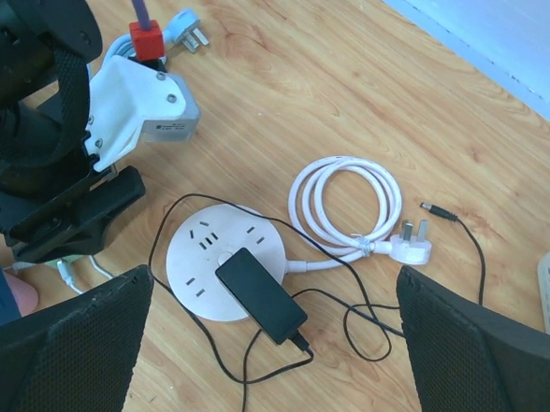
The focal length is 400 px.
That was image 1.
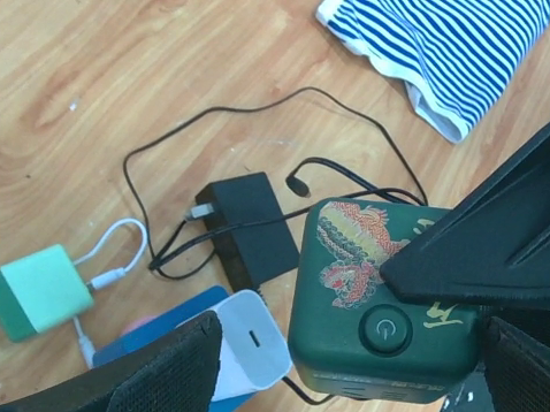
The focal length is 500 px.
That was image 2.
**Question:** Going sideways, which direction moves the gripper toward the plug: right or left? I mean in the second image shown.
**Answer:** Left.

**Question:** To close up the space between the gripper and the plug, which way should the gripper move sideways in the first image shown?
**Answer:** Right.

